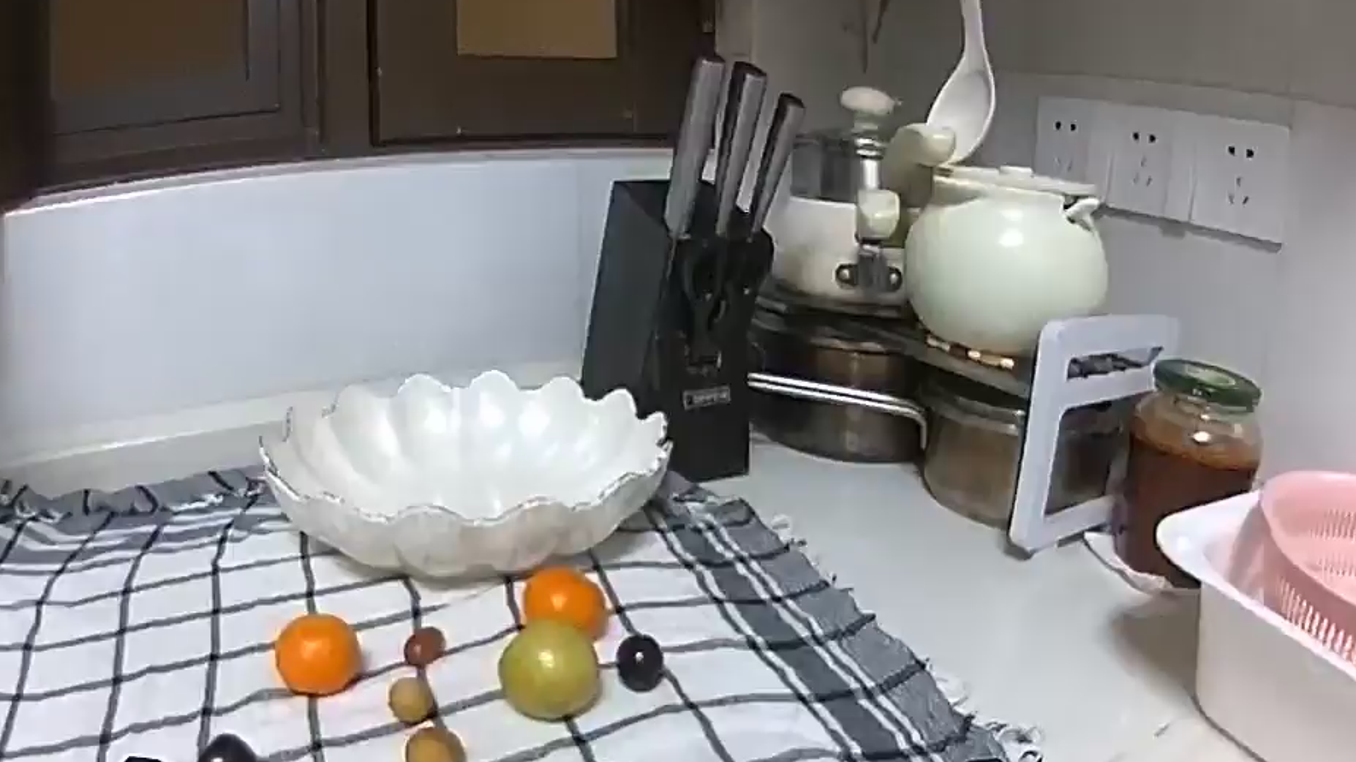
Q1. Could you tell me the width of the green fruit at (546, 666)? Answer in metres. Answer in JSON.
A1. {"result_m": 0.047}

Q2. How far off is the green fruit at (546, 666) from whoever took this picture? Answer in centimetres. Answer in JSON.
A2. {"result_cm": 41.5}

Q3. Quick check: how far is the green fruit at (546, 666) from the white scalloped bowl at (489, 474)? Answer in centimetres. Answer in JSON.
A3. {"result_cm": 30.8}

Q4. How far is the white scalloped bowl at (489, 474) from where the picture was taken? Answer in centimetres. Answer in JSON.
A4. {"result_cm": 70.3}

